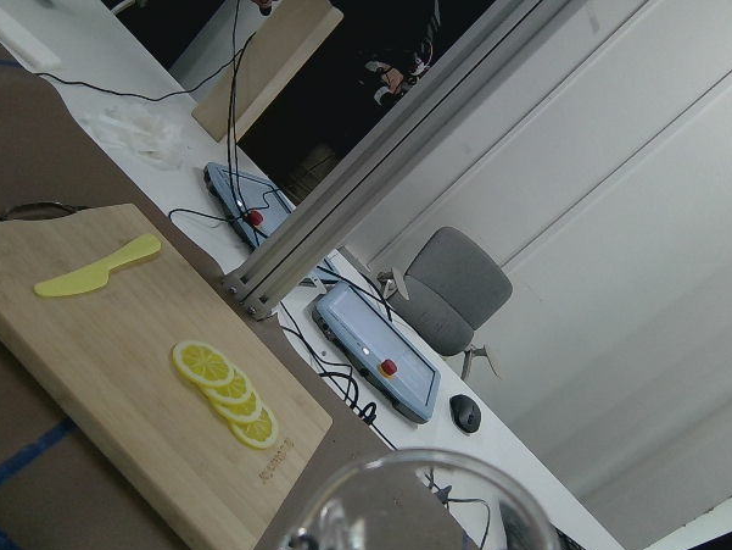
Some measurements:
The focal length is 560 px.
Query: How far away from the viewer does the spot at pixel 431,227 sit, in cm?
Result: approx. 254.1 cm
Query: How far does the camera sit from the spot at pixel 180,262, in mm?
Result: approx. 611 mm
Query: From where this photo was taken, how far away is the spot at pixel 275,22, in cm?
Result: approx. 120.2 cm
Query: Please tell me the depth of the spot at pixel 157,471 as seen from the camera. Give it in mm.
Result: approx. 407 mm
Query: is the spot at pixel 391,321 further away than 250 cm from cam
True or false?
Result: false
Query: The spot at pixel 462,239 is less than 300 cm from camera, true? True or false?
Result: true
